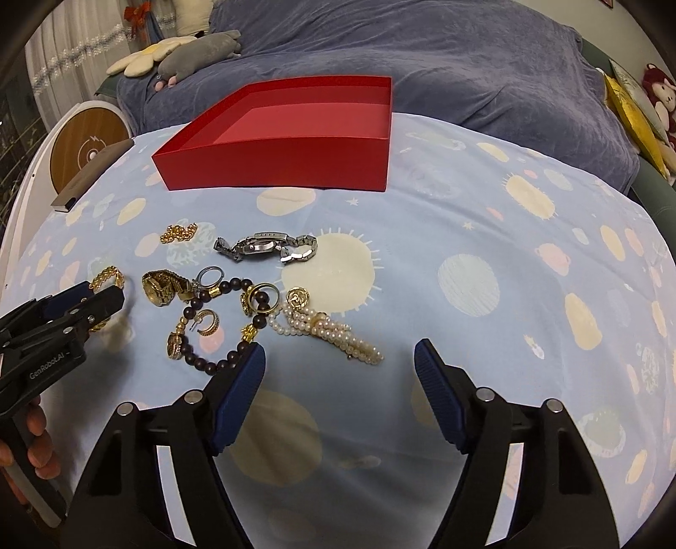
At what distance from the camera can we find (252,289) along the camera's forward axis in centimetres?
15.1

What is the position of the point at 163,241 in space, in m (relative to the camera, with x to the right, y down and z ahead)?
(-0.155, -0.029, 0.192)

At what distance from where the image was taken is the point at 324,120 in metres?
0.306

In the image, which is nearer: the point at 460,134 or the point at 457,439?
the point at 457,439

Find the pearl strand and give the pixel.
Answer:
(330, 334)

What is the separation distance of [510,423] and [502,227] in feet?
0.571

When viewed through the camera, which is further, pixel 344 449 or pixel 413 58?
pixel 413 58

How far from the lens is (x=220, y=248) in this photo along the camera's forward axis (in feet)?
0.576

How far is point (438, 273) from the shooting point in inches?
6.36

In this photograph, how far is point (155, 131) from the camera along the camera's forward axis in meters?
0.391

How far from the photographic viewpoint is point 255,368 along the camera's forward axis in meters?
0.102

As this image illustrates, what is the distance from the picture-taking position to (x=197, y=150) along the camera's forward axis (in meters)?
0.195

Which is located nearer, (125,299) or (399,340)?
(399,340)

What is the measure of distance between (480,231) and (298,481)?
0.673ft

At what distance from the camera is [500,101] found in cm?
52.3

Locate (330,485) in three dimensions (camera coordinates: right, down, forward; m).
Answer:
(-0.004, 0.100, 0.094)

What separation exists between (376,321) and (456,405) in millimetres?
79

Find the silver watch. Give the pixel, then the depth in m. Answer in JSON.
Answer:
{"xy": [266, 247], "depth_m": 0.166}

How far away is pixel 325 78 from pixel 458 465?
1.508 feet
